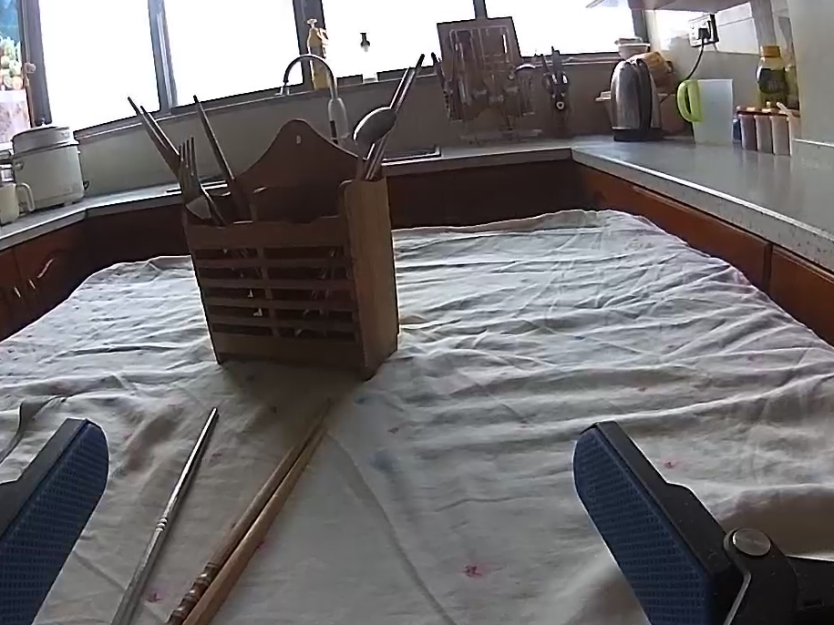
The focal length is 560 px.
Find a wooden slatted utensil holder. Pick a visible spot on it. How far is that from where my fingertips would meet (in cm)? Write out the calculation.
Where the fingertips would meet: at (341, 414), depth ≈ 12.9 cm
Wooden slatted utensil holder: at (297, 281), depth ≈ 40.0 cm
Ahead = object depth − fingertip depth = 40.0 − 12.9 = 27.1 cm
Right of the fingertips ≈ -2.9 cm
Down from the fingertips ≈ -2.1 cm
Distance = √(ahead² + right² + down²) = √(27.1² + (-2.9)² + (-2.1)²) = 27.3 cm
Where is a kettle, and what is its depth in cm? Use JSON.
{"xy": [632, 85], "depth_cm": 130.9}
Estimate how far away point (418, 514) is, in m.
0.24
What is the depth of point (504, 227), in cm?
71.7
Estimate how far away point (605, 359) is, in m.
0.35
